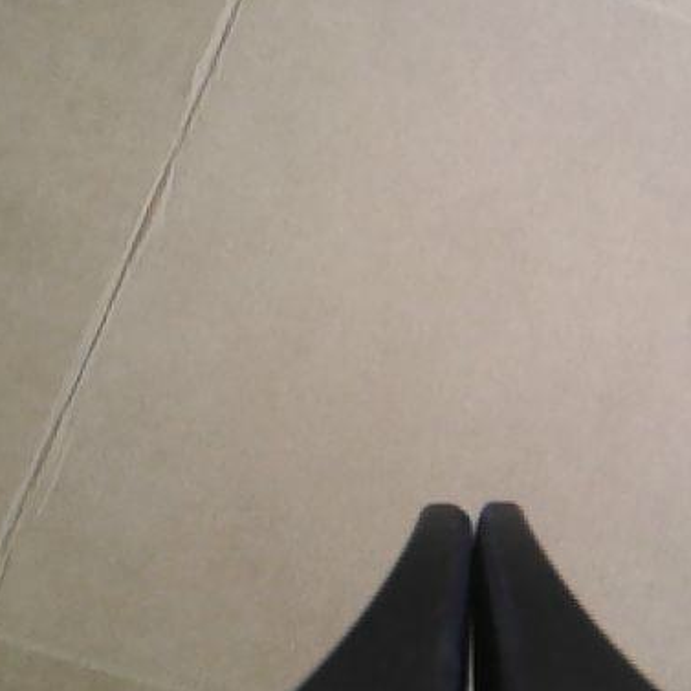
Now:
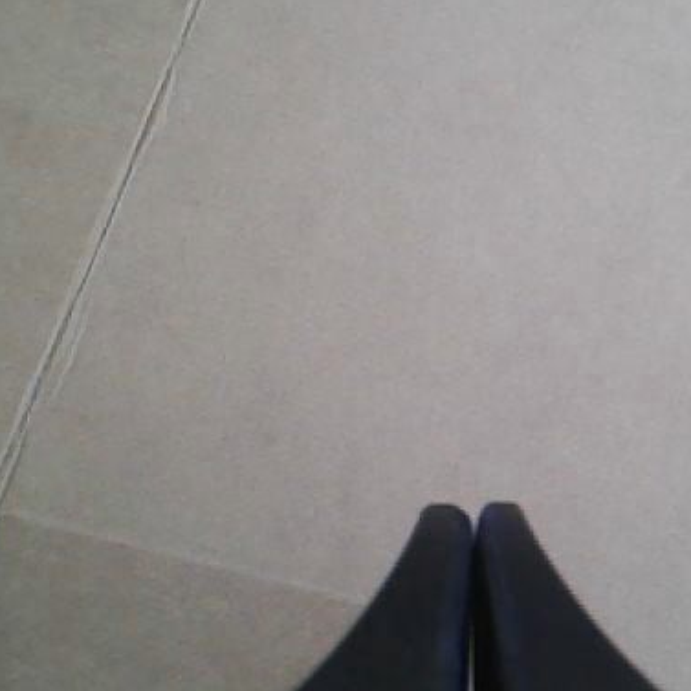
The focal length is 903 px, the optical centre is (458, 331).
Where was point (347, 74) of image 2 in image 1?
[356, 179]
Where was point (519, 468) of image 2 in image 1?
hidden
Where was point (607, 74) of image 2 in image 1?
[624, 193]
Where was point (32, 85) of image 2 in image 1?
[26, 174]
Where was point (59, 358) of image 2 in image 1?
[45, 476]
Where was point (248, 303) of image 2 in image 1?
[240, 425]
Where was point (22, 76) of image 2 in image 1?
[17, 163]
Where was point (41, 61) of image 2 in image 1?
[37, 148]
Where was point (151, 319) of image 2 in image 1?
[140, 438]
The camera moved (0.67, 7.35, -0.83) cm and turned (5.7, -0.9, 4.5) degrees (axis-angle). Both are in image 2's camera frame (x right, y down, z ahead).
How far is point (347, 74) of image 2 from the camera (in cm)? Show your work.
Same point in image 1: (356, 179)
Lens distortion: small
Without the rotation = (356, 179) rotated by (-5.7, 0.9, -4.5) degrees = (363, 278)
Disparity in y = 278 - 74 = 204 px
Pixels from centre = 278 - 331 = -53 px
Depth = (focal length * move down - pixels from centre * move ahead) / disparity = (903 * 7.35 - (-53) * (-0.83)) / 204 = (6637.05 - 43.99) / 204 = 6593.06 / 204 = 32.3 cm
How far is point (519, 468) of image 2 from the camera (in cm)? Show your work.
Same point in image 1: hidden, so can't triangulate
Depth ≈ 28.8 cm
